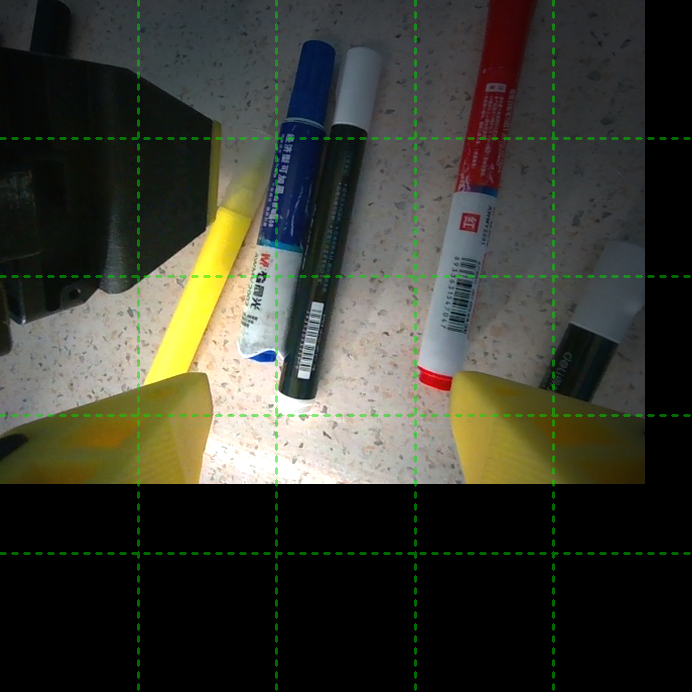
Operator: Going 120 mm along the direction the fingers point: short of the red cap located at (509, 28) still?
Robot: Nope.
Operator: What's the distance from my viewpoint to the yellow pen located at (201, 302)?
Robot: 168 mm.
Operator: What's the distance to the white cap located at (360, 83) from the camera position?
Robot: 151 mm.
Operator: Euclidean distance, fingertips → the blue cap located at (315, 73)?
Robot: 121 mm.
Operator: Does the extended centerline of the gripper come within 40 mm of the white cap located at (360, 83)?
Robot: Nope.
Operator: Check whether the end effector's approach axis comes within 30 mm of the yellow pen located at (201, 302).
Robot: Nope.
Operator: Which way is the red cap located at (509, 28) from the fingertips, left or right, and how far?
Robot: Right 63 mm.
